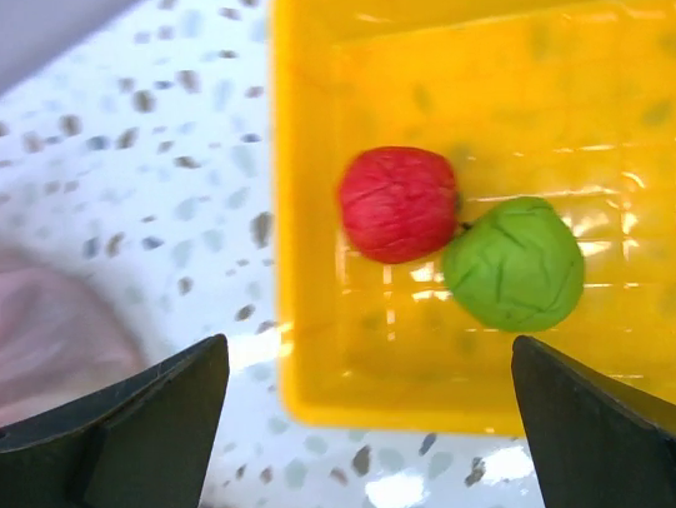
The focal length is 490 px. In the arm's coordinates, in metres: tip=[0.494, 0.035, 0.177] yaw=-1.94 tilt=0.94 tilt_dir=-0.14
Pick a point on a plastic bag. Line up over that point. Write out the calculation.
Plastic bag: at (45, 344)
Spot straight below the gripper: (447, 327)
Error right in the image ~ -0.250 m
Error up in the image ~ -0.013 m
Image right, in the arm's axes = (cos(yaw), sin(yaw)) = (cos(-1.94), sin(-1.94)) = (-0.361, -0.933)
Image up, in the arm's axes = (-sin(yaw), cos(yaw)) = (0.933, -0.361)
Move = error right * image right + error up * image up = -0.250 * (-0.361, -0.933) + (-0.013) * (0.933, -0.361) = (0.078, 0.238) m
Goal = tip + move = (0.494, 0.035) + (0.078, 0.238) = (0.572, 0.273) m
Distance to move = sqrt(0.078**2 + 0.238**2) = 0.250 m
Lined up before the move (within 0.02 m)? 0.250 >= 0.02, so no
